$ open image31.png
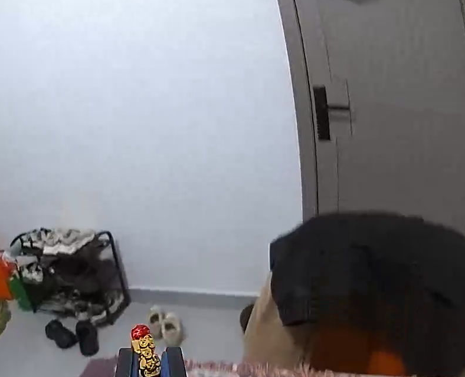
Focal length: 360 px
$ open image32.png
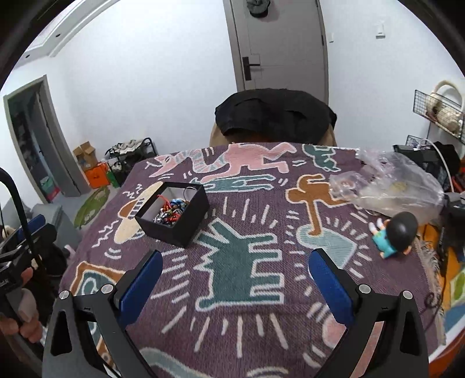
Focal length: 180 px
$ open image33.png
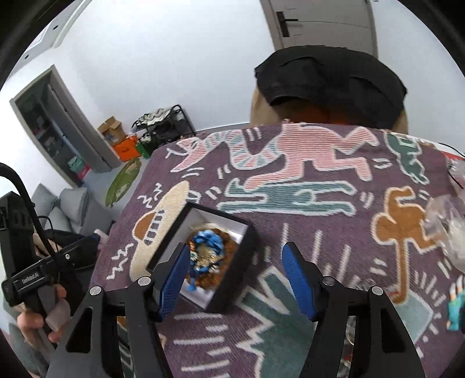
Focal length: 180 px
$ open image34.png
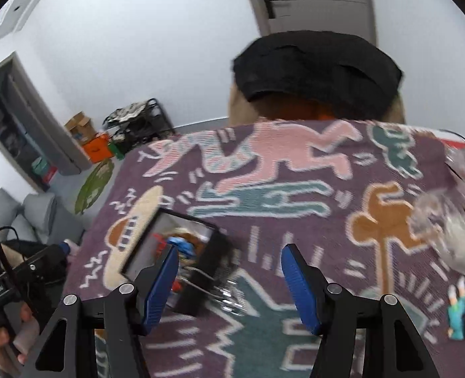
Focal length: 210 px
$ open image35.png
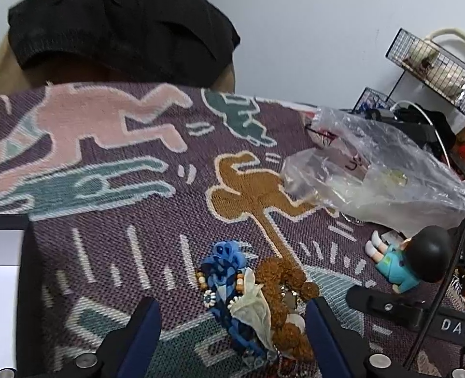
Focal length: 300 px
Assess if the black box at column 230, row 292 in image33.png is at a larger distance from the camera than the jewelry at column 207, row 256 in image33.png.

no

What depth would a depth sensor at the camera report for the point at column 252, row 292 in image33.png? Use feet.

The depth is 0.7 feet.

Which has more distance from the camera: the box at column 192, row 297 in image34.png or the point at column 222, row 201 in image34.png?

That would be the point at column 222, row 201 in image34.png.

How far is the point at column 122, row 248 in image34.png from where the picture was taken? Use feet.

The point at column 122, row 248 in image34.png sits about 1.1 feet away.

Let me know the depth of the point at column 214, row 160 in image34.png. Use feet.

Its depth is about 1.3 feet.

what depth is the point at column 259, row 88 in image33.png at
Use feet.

Somewhere near 1.5 feet.

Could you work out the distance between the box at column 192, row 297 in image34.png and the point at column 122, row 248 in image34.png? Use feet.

Best guess: 0.6 feet.

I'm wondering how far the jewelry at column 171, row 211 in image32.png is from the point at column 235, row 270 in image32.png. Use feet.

About 0.5 feet apart.

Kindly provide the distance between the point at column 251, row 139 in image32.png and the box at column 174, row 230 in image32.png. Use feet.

They're about 1.8 feet apart.

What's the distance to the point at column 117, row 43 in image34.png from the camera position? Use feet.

Approximately 4.0 feet.

